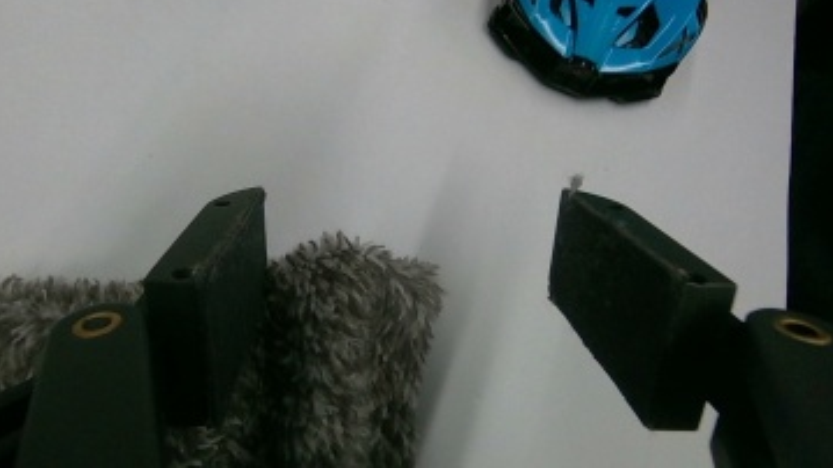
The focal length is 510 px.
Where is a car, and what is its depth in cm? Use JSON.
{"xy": [597, 19], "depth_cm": 17.0}
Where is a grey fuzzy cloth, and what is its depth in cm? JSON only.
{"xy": [323, 401], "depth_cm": 8.7}
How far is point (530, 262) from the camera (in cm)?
15.7
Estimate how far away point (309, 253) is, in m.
0.099
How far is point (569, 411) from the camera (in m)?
0.141
